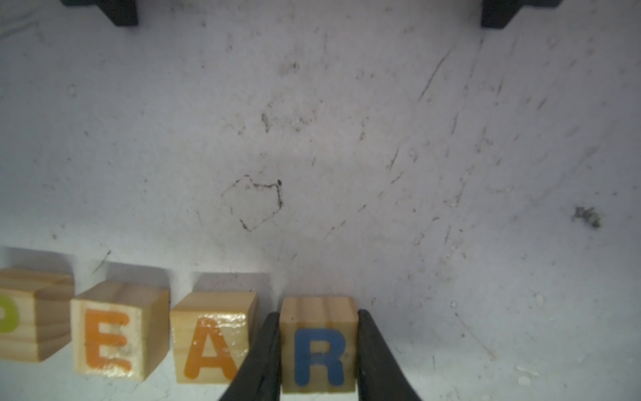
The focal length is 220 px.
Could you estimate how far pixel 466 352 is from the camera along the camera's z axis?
0.100 metres

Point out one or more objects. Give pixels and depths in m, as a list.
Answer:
- scuffed matt tabletop [346, 139]: 0.091 m

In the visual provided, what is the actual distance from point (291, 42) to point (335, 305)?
0.324 ft

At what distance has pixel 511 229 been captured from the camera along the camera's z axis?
0.093 metres

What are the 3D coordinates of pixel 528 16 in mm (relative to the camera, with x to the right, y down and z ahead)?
(79, -62, 84)

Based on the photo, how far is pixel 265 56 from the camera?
8.8 centimetres

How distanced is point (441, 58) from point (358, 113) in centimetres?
3.7

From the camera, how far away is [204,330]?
8.6cm

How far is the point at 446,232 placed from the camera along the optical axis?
0.094 meters

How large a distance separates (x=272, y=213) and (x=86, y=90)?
8.8 cm

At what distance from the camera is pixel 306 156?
9.2cm

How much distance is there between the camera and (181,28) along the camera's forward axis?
0.286 ft

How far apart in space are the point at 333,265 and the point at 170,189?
7.6 centimetres

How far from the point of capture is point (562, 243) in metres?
0.093

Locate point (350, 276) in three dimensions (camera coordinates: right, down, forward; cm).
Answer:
(1.5, 3.3, 9.7)
